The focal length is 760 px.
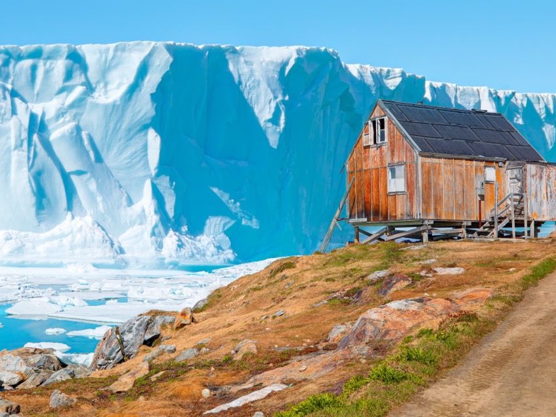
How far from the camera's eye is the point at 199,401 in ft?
38.8

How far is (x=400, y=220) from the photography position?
1026 inches

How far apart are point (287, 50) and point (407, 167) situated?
3532 centimetres

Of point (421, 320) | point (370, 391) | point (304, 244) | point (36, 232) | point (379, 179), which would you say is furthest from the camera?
point (304, 244)

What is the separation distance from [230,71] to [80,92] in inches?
456

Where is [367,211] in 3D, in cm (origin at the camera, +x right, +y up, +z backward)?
(326, -9, -2772)

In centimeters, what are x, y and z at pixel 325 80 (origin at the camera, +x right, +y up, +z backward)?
(374, 1014, -6045)

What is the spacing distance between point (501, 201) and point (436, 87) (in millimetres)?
47916

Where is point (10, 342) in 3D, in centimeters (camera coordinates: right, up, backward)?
(-1087, -545, -3077)

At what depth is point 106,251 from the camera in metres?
51.3

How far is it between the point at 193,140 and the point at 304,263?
35.4 meters

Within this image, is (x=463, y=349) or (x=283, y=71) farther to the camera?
(x=283, y=71)

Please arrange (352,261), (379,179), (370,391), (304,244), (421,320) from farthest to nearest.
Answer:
(304,244) > (379,179) > (352,261) > (421,320) > (370,391)

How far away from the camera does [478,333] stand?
11439 millimetres

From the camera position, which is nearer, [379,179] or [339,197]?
[379,179]

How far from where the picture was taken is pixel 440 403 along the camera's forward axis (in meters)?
8.55

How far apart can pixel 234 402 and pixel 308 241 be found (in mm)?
52233

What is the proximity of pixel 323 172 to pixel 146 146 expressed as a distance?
51.8ft

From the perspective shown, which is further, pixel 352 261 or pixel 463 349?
pixel 352 261

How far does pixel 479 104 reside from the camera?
7381 centimetres

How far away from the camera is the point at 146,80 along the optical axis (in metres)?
54.8

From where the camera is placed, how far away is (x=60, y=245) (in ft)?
167

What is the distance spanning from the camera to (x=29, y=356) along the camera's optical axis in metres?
20.5
